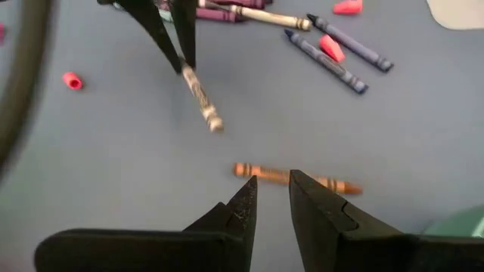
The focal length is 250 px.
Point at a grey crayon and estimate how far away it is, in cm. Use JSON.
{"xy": [321, 57], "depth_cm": 21.2}
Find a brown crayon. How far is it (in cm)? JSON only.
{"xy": [244, 169], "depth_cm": 18.4}
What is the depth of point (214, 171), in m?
0.187
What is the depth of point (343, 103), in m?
0.202
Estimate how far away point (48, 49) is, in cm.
24.0
